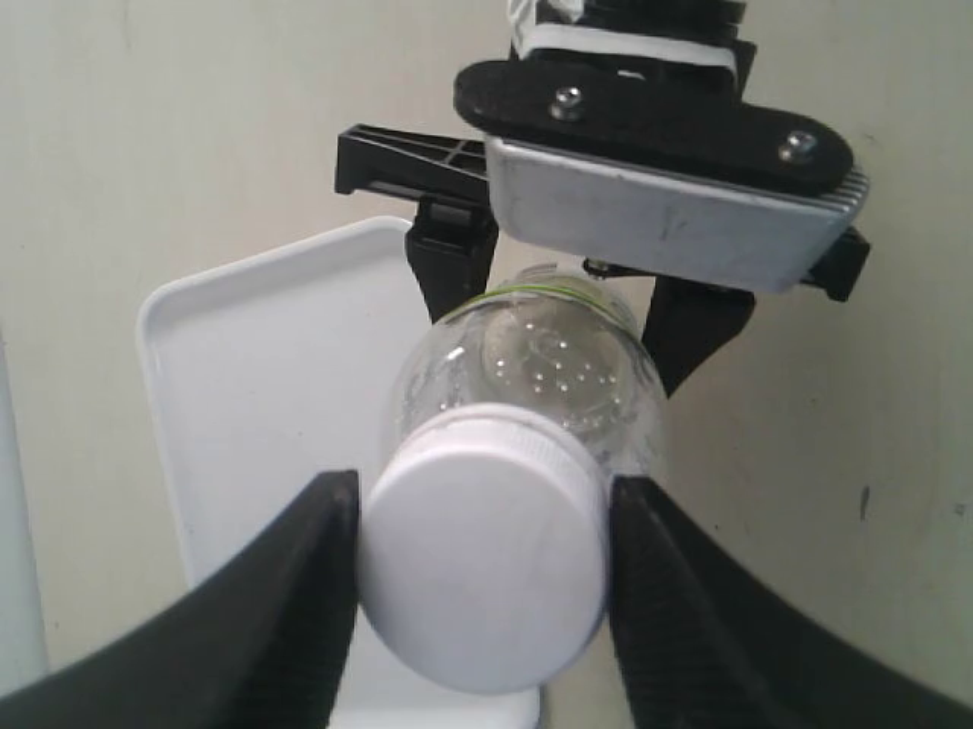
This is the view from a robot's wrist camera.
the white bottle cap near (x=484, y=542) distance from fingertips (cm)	1.3
